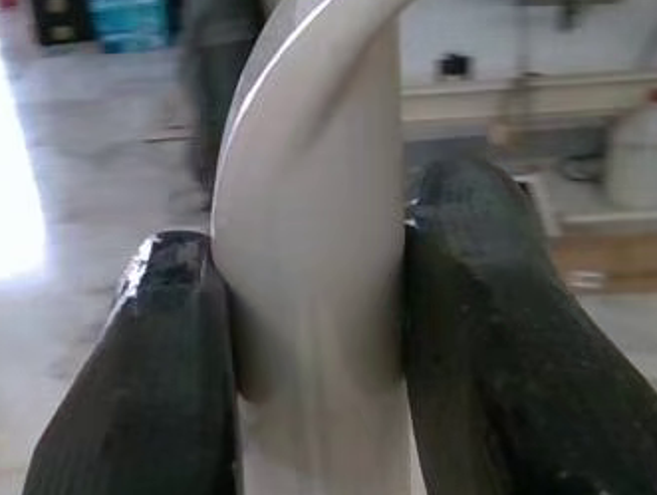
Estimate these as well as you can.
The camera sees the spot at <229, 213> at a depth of 8.2 cm.
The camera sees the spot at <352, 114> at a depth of 7.6 cm.
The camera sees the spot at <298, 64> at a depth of 7.1 cm.
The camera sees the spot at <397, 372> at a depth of 9.3 cm.
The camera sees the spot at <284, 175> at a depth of 7.7 cm.
